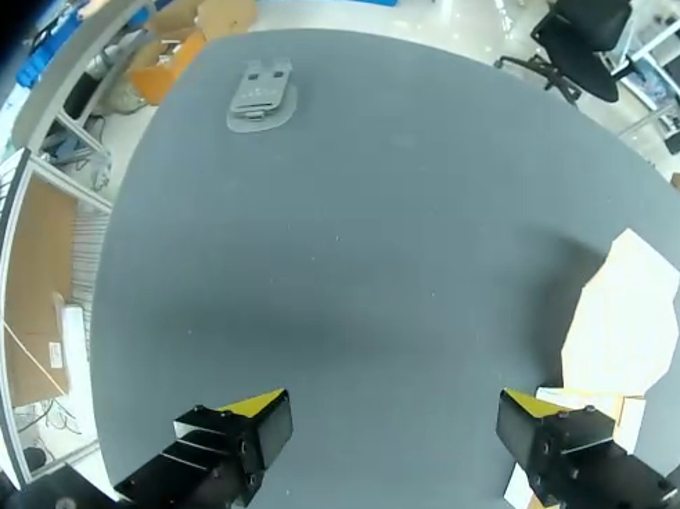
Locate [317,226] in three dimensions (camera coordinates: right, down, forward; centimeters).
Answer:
(-2.1, -2.7, 27.4)

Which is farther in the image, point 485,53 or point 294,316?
point 485,53

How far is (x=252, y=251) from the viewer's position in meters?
0.27

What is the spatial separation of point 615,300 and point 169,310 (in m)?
0.45

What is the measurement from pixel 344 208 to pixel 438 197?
0.316 ft

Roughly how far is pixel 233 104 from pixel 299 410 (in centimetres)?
32.5

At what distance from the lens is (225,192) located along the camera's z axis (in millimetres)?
283

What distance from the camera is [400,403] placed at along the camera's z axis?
0.24 meters

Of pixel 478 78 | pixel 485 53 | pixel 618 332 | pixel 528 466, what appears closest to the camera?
pixel 528 466

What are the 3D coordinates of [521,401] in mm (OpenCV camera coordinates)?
(61, 50, 76)

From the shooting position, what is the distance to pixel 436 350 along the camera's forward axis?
9.76 inches

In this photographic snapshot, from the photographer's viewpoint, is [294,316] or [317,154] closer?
[294,316]

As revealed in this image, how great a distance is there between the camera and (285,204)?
28.0 cm

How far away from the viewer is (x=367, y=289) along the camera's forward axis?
10.27 inches

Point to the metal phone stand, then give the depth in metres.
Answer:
(263, 91), 0.289 metres

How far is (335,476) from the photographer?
0.22m

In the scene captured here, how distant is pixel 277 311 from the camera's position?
256 millimetres

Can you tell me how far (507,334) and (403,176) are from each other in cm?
19.5
